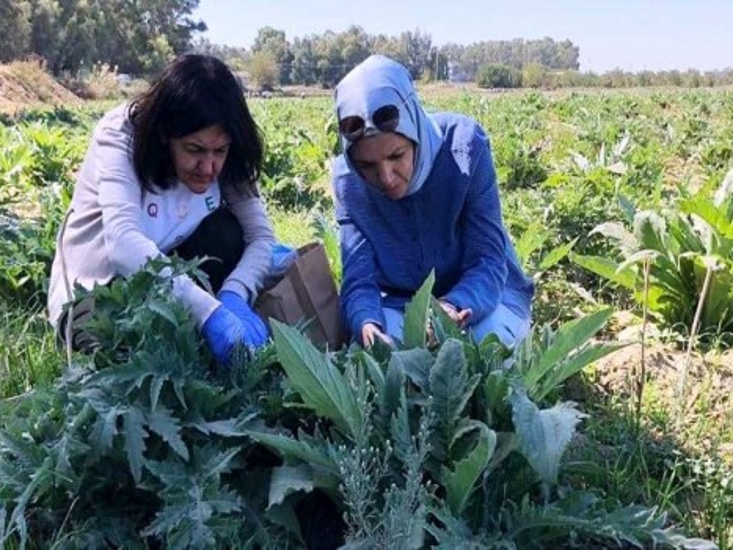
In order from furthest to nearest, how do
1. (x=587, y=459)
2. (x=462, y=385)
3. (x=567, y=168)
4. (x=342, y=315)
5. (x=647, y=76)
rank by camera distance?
(x=647, y=76), (x=567, y=168), (x=342, y=315), (x=587, y=459), (x=462, y=385)

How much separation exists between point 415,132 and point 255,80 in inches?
2898

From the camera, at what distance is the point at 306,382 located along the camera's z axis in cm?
171

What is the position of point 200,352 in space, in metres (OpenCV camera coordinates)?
(-0.45, 0.21, 2.18)

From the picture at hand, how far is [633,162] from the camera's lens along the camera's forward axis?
620 centimetres

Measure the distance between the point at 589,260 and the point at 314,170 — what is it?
4.79 metres

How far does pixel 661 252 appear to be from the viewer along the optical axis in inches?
126

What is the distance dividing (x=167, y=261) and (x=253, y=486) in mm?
611

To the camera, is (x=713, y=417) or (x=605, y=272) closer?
(x=713, y=417)

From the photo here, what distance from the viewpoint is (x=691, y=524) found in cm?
195

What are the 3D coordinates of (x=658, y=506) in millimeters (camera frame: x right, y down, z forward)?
(717, 569, 1962)

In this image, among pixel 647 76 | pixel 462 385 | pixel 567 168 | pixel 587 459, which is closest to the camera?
pixel 462 385

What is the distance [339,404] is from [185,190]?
1410mm

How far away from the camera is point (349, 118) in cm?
247

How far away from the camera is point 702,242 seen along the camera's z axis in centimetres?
315

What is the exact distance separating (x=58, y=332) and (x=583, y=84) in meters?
53.1

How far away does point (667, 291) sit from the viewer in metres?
3.21

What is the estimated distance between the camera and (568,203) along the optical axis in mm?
4299

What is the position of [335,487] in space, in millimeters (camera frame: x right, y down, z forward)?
(-67, 456, 1719)

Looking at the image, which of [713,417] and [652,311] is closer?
[713,417]

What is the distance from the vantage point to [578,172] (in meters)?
5.57

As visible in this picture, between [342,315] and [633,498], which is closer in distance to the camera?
[633,498]

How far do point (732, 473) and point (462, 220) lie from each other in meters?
1.29
